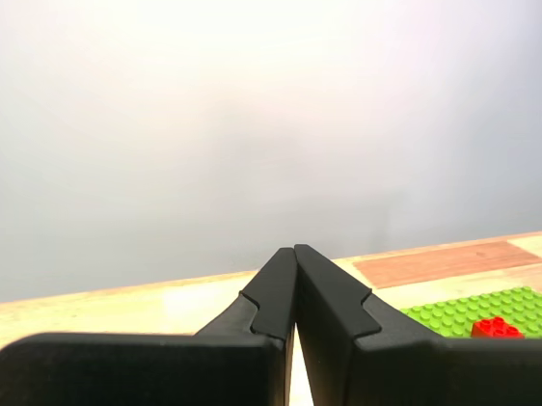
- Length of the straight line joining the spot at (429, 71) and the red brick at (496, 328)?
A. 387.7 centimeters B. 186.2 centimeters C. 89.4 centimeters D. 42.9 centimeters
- C
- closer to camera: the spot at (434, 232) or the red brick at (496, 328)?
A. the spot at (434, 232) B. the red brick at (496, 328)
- B
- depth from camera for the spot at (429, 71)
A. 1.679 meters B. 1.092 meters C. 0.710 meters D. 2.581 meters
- B
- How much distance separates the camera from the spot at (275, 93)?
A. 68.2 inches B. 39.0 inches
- B
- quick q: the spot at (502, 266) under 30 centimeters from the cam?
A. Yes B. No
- B
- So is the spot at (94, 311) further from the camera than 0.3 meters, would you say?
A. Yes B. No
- A
